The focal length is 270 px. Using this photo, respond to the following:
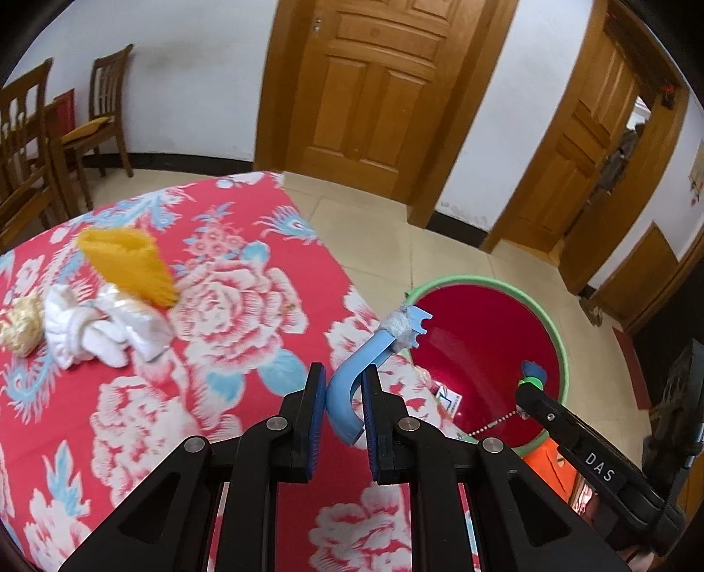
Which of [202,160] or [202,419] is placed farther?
[202,160]

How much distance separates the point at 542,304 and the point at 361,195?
1240mm

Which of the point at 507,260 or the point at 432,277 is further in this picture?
the point at 507,260

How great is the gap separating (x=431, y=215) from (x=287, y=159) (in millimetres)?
889

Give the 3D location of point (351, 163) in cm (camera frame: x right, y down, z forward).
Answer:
(3.3, -77.2, 139.4)

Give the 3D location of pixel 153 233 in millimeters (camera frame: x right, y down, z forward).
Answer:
(-214, -76, 241)

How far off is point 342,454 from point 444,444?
0.369 ft

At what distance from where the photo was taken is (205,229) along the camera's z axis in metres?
0.261

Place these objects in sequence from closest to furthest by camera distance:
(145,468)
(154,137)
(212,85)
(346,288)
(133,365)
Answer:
(145,468)
(133,365)
(346,288)
(212,85)
(154,137)

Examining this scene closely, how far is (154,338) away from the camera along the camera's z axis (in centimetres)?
15.6

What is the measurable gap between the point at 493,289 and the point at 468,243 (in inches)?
47.94

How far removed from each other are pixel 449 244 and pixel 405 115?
2.425 ft

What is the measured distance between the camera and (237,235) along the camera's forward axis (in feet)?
0.873

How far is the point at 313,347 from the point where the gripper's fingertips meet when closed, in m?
0.078

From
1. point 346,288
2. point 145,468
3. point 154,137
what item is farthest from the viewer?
point 154,137

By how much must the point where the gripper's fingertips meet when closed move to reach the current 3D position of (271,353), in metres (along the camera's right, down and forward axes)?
(-0.055, 0.004, 0.063)

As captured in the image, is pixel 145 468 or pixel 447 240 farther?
pixel 447 240

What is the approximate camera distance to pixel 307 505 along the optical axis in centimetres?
13.1

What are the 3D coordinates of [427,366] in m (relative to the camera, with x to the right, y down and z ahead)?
(0.150, 0.120, 0.477)

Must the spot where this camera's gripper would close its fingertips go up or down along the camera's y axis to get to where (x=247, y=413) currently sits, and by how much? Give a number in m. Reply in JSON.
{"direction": "down", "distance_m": 0.039}

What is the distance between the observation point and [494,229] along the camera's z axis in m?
1.309

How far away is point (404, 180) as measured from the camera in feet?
4.672

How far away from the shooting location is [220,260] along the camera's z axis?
23.9 cm

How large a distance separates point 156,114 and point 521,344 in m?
1.921

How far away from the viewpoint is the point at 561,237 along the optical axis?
1594 mm

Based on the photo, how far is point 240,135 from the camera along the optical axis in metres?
1.157

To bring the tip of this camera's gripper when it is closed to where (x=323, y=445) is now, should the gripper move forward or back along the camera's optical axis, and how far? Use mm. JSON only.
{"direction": "forward", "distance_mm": 29}
